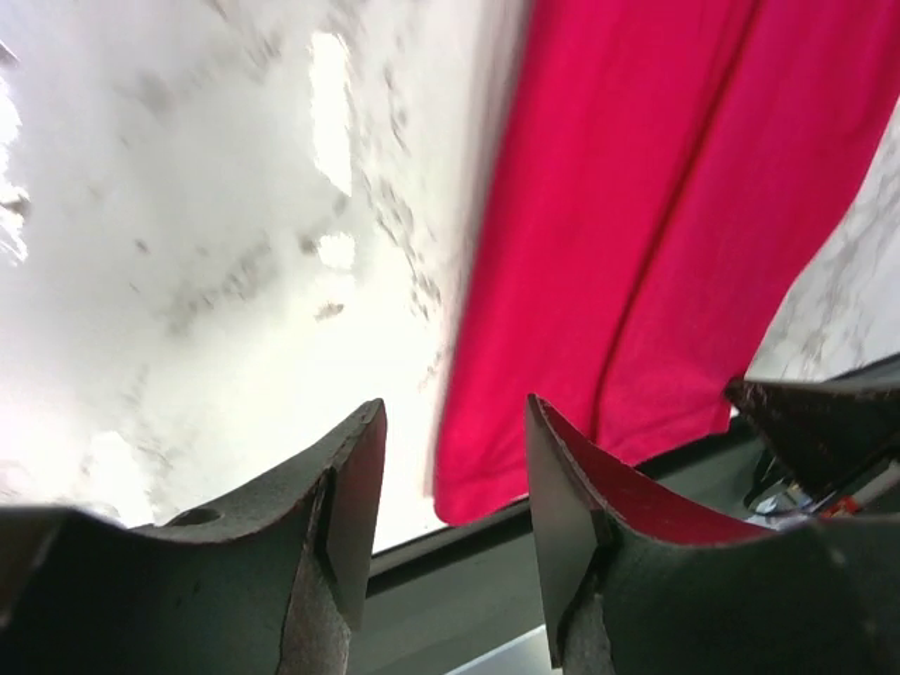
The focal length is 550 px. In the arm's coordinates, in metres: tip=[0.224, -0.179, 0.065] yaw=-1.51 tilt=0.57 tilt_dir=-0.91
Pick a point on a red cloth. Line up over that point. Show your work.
Red cloth: pixel (692, 141)
Spot straight below the gripper: (374, 312)
Offset right in the picture: about 0.140 m
Offset up in the picture: about 0.043 m
Picture right, in the arm's axes = (cos(yaw), sin(yaw)) = (cos(-1.51), sin(-1.51)) = (0.061, -0.998)
Picture up, in the arm's axes = (-sin(yaw), cos(yaw)) = (0.998, 0.061)
Move = offset right * picture right + offset up * picture up = 0.140 * (0.061, -0.998) + 0.043 * (0.998, 0.061) = (0.051, -0.137) m
Target = tip + move = (0.224, -0.179) + (0.051, -0.137) = (0.275, -0.316) m
Length of the move = sqrt(0.051^2 + (-0.137)^2) = 0.146 m
Lined up to begin with (within 0.02 m)? 0.146 >= 0.02, so no
